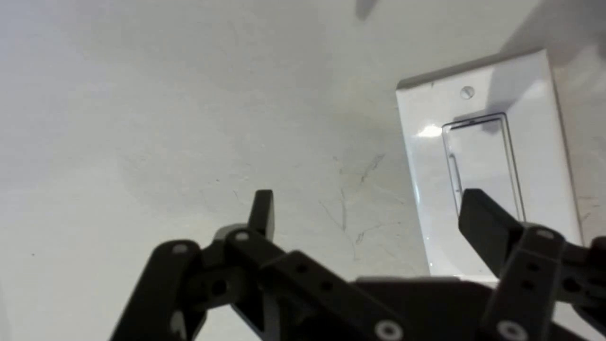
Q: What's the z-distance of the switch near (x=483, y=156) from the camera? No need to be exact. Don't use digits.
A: eight inches
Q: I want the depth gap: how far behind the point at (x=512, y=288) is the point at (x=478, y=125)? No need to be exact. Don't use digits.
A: four inches
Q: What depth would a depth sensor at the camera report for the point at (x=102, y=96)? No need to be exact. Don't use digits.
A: fourteen inches
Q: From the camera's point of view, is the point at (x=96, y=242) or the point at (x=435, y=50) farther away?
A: the point at (x=96, y=242)
